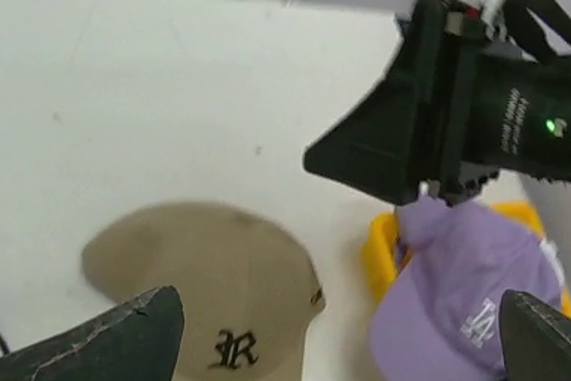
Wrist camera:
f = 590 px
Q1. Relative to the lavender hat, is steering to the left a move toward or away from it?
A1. away from

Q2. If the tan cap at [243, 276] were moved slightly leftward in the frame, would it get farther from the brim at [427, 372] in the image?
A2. yes

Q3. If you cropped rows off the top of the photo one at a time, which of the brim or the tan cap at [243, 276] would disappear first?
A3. the tan cap

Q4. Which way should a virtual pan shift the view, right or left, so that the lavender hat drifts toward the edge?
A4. left

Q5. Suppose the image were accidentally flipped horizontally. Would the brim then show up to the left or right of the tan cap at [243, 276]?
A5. left

